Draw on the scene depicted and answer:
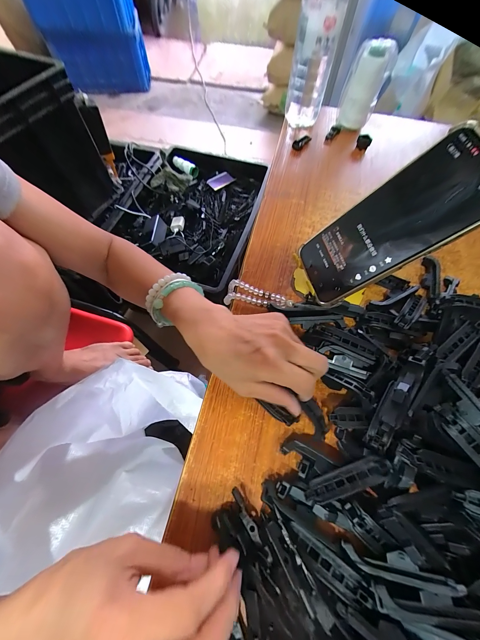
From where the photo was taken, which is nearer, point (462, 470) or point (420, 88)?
point (462, 470)

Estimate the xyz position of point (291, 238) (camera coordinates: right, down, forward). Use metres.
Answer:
(0.075, -0.119, 0.353)

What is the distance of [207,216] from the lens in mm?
846

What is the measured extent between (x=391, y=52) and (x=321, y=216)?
1.033ft

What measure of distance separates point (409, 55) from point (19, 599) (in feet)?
4.592

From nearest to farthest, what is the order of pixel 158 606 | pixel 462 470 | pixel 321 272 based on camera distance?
pixel 158 606 → pixel 462 470 → pixel 321 272

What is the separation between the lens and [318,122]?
570 millimetres

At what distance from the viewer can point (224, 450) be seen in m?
0.232

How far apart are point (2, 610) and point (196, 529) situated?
127mm

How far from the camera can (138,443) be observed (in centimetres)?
43.8

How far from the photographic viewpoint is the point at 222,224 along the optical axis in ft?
2.710

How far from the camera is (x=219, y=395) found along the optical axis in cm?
25.4

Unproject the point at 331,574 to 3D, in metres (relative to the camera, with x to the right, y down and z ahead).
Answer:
(0.069, 0.190, 0.181)

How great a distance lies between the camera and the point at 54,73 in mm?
547

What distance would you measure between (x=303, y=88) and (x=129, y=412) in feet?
2.205

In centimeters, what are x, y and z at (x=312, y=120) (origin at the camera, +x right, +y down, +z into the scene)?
(15.1, -41.8, 50.5)

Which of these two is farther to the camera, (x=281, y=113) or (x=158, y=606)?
(x=281, y=113)

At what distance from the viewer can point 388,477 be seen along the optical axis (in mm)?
190

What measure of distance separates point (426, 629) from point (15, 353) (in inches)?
15.09

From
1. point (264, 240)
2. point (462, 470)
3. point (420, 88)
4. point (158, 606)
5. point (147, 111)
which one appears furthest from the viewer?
point (147, 111)

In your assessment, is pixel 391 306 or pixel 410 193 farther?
pixel 391 306

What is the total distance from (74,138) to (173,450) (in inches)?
32.94

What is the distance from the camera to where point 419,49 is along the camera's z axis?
0.769 m
